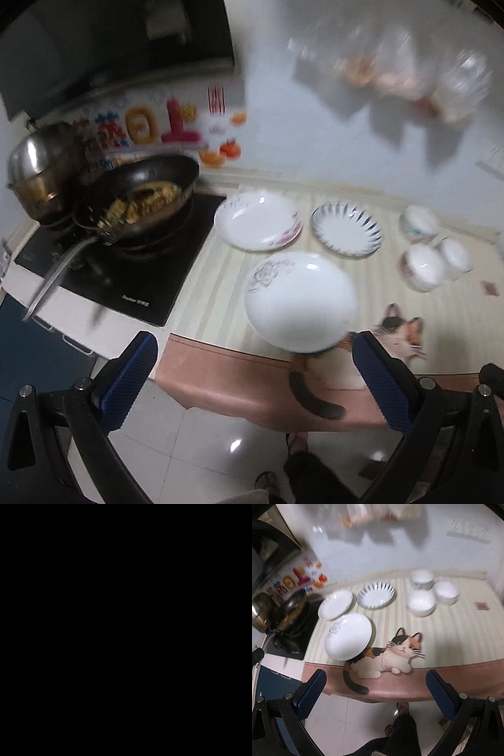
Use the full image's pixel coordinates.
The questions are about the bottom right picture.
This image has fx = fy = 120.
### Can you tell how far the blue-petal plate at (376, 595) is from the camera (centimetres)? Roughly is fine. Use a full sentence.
Seen from the camera, the blue-petal plate at (376, 595) lies at a depth of 56 centimetres.

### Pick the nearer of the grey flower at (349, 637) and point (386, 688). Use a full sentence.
Of the grey flower at (349, 637) and point (386, 688), nearest the camera position is point (386, 688).

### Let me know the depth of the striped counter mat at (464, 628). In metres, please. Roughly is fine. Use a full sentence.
The striped counter mat at (464, 628) has a depth from the camera of 0.36 metres.

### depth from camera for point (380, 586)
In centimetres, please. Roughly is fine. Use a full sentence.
Point (380, 586) is at a depth of 57 centimetres.

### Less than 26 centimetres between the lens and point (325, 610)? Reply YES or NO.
NO.

